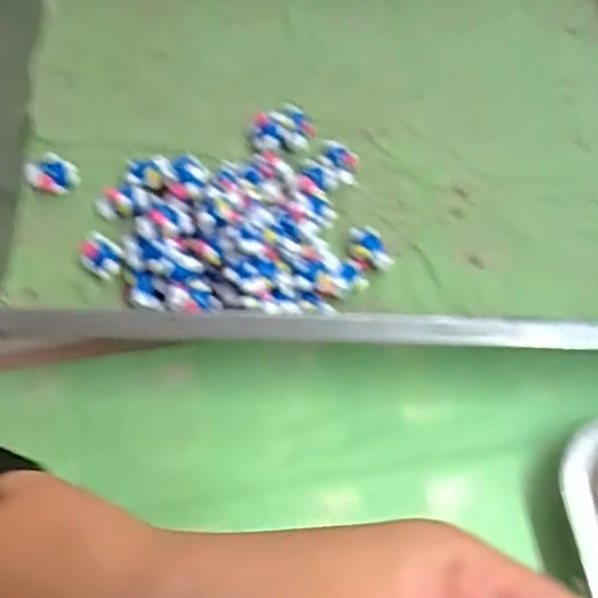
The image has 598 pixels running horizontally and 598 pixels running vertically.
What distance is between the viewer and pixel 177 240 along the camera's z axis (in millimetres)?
345

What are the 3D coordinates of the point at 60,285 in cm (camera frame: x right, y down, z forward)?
(-11.3, -0.5, 35.8)

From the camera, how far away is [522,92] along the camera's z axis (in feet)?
1.410

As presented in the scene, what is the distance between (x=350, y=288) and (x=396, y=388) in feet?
0.173

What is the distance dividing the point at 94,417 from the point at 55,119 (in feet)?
0.538

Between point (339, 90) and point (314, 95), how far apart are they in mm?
13

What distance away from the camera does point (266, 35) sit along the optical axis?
0.438 metres

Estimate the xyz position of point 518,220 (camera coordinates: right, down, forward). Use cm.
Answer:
(10.8, -3.6, 38.6)

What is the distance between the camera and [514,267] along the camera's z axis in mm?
375

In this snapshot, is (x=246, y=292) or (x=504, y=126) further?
(x=504, y=126)

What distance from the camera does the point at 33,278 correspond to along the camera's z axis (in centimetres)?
35.8

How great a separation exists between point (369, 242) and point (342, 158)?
4.7 centimetres

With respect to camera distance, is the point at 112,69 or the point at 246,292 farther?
the point at 112,69

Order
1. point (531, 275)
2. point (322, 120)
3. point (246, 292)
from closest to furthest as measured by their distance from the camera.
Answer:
1. point (246, 292)
2. point (531, 275)
3. point (322, 120)

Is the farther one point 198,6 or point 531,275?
point 198,6

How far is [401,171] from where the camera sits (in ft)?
1.289

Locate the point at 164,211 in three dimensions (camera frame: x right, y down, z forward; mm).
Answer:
(-62, -38, 356)

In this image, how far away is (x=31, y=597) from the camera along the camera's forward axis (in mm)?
179

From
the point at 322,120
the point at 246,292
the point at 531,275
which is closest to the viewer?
the point at 246,292

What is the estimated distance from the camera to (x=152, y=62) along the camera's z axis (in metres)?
0.423

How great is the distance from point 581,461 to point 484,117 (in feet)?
0.649

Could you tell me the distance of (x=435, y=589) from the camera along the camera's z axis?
15.8cm

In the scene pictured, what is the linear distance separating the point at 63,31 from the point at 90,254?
0.471 feet
